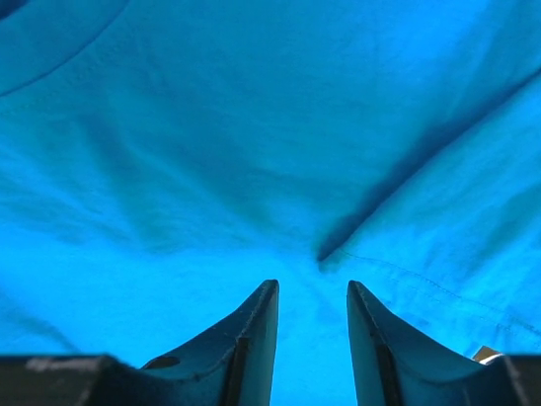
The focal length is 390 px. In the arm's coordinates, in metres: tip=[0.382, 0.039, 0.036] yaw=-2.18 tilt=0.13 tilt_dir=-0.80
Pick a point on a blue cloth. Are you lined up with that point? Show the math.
Blue cloth: pixel (197, 150)
Going straight down, the gripper lands at: (311, 241)
Error right in the picture ≈ -0.039 m
Error up in the picture ≈ 0.047 m
Picture right, in the arm's axes = (cos(yaw), sin(yaw)) = (cos(-2.18), sin(-2.18)) = (-0.572, -0.820)
Picture up, in the arm's axes = (-sin(yaw), cos(yaw)) = (0.820, -0.572)
Move = error right * picture right + error up * picture up = -0.039 * (-0.572, -0.820) + 0.047 * (0.820, -0.572) = (0.061, 0.005) m
New position = tip + move = (0.382, 0.039) + (0.061, 0.005) = (0.443, 0.044) m
Length of the move = sqrt(0.061^2 + 0.005^2) = 0.061 m
Lined up (within 0.02 m)? 0.061 >= 0.02, so no
